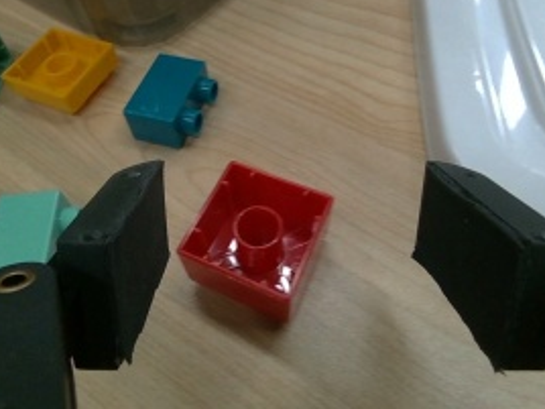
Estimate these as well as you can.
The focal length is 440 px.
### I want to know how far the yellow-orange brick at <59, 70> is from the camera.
That's 0.179 metres.

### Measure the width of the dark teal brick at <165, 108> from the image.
Around 0.025 metres across.

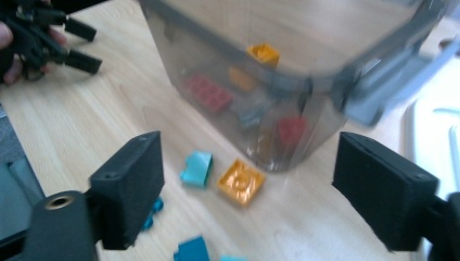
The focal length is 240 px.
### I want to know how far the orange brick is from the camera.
That's 0.210 metres.

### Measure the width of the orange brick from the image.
Around 0.032 metres across.

